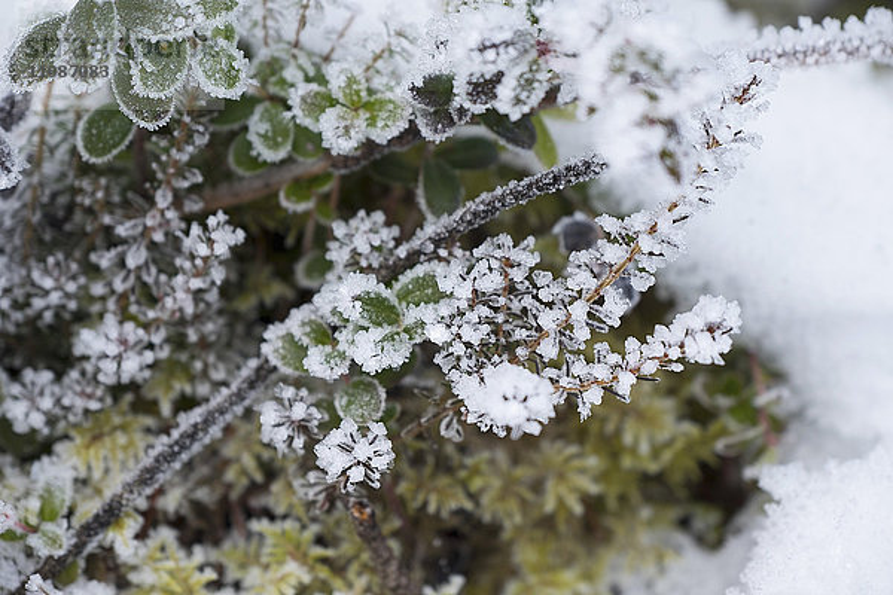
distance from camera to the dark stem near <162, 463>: 29 centimeters.
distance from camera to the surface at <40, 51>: 26 centimeters.
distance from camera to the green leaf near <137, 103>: 26 centimeters.
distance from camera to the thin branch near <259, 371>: 29 centimeters.
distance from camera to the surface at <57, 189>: 32 centimeters.
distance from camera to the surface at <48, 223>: 32 centimeters.
